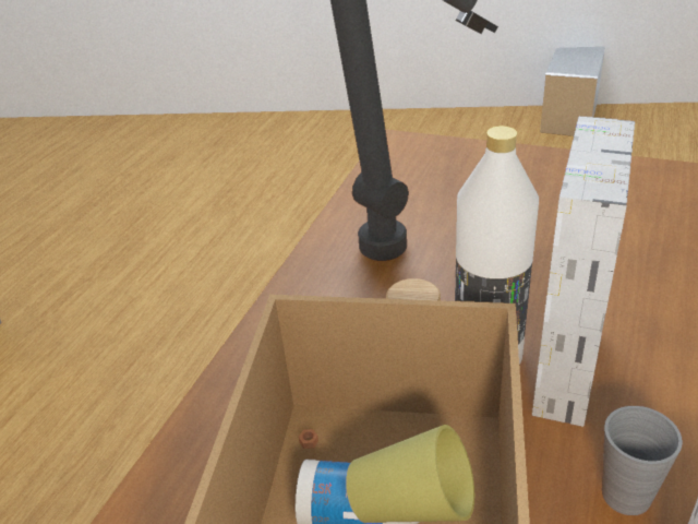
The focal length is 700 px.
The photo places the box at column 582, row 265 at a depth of 26 inches.
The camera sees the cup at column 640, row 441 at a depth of 28 inches.
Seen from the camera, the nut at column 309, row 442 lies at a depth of 31 inches.
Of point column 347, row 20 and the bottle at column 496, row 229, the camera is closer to the bottle at column 496, row 229.
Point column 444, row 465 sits 26 inches from the camera.
